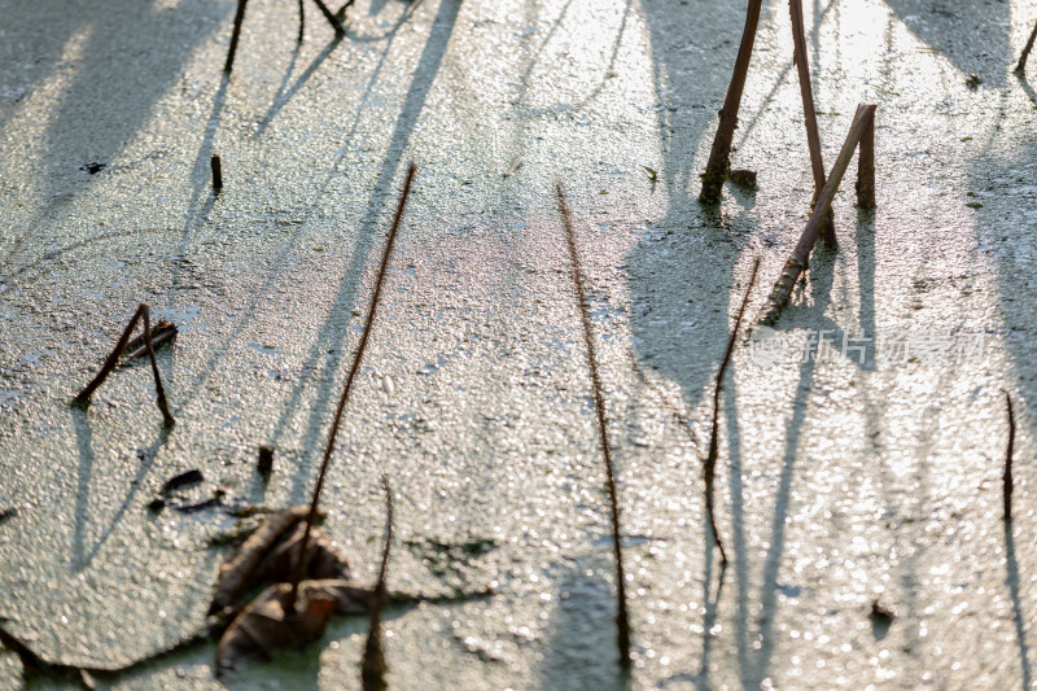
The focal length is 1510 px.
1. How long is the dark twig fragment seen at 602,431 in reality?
0.43m.
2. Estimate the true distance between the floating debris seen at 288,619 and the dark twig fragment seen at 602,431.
0.33m.
